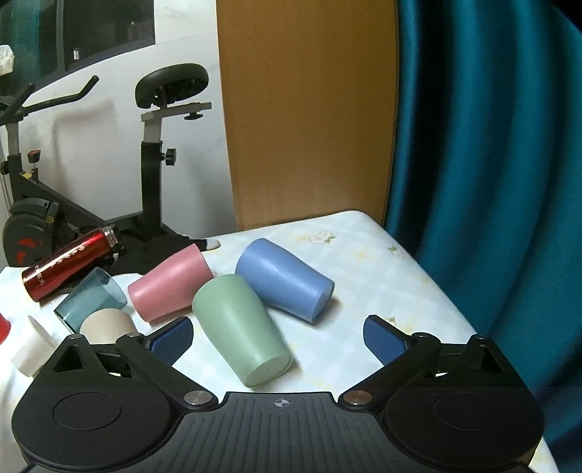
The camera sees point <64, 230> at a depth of 73.8 centimetres.
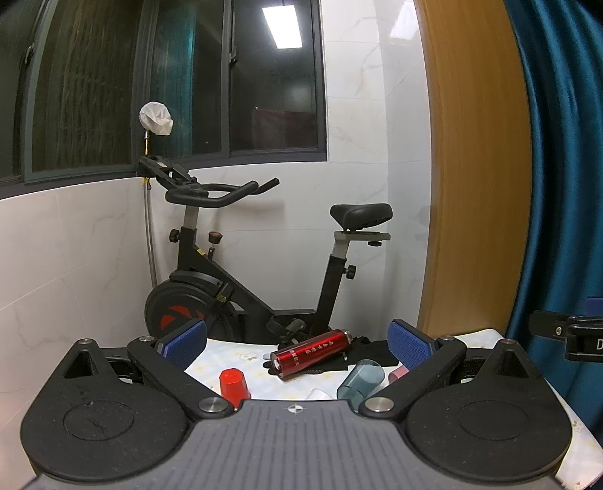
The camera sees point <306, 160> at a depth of 121.5 centimetres.
